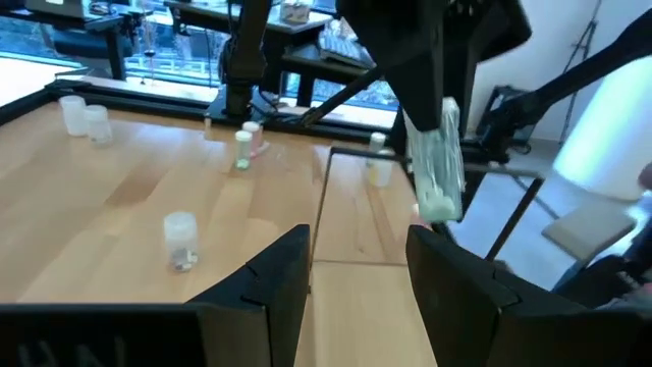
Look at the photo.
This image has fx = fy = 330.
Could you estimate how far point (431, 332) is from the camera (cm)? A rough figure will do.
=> 9 cm
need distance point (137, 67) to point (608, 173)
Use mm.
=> 3865 mm
